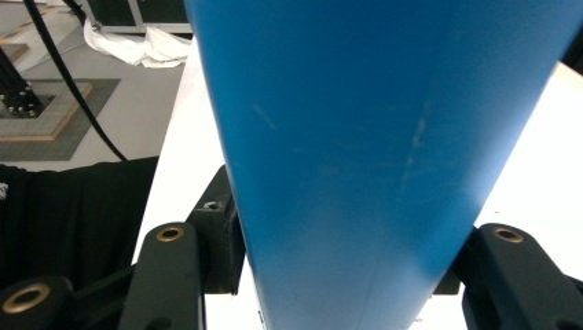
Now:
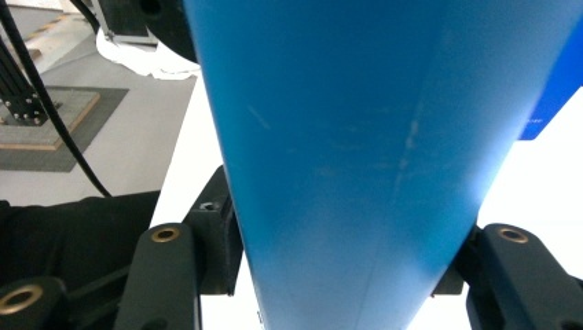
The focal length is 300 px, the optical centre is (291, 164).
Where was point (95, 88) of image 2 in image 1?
[87, 79]
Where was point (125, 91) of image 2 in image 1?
[117, 81]
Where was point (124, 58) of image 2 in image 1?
[113, 49]
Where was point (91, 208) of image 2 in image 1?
[103, 170]
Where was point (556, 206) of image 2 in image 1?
hidden
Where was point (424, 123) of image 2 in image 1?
on the gripper
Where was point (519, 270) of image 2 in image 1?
on the gripper
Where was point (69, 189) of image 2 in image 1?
hidden
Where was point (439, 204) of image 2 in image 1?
on the gripper
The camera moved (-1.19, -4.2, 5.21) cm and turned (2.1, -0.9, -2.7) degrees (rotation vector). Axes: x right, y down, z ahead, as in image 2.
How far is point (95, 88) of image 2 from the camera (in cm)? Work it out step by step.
Match in image 1: (87, 79)
Lens distortion: small
With the camera's turn undone = (87, 79) rotated by (-2.1, 0.9, 2.7) degrees = (100, 82)
Disparity in y = 82 - 88 = -6 px, too small to triangulate
Depth ~ 160.3 cm
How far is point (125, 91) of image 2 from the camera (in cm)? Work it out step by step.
Match in image 1: (117, 81)
Lens distortion: small
With the camera's turn undone = (117, 81) rotated by (-2.1, 0.9, 2.7) degrees = (129, 86)
Disparity in y = 86 - 91 = -5 px, too small to triangulate
Depth ~ 159.5 cm
